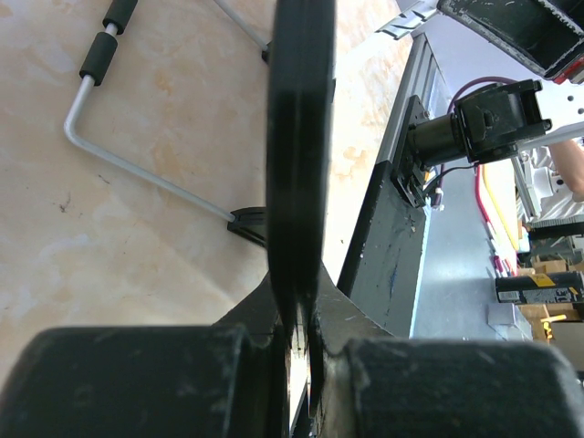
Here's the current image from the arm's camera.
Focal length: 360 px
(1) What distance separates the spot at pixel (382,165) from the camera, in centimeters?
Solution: 44 cm
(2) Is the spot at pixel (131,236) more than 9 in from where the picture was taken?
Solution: No
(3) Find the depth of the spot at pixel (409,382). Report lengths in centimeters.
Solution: 4 cm
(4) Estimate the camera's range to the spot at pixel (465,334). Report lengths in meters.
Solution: 0.55 m
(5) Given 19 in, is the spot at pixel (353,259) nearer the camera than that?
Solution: Yes
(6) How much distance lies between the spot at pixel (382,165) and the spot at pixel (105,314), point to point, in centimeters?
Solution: 35 cm
